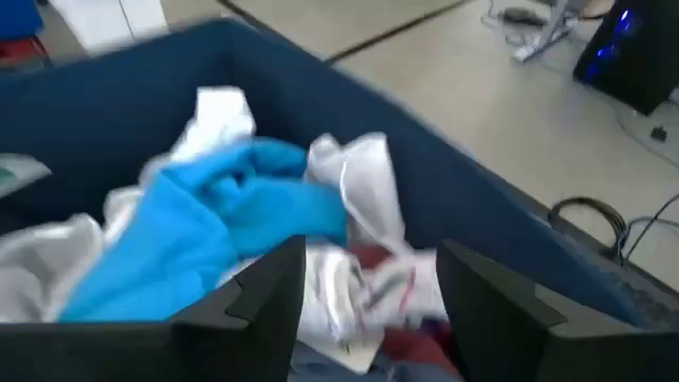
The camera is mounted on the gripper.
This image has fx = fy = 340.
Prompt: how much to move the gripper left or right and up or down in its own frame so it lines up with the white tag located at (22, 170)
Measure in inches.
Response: left: 11 in; down: 1 in

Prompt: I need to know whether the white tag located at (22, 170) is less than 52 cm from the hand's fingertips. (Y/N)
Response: Y

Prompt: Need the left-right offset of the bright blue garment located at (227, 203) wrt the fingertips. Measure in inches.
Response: left: 4 in

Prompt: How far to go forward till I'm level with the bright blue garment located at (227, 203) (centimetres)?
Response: ~13 cm

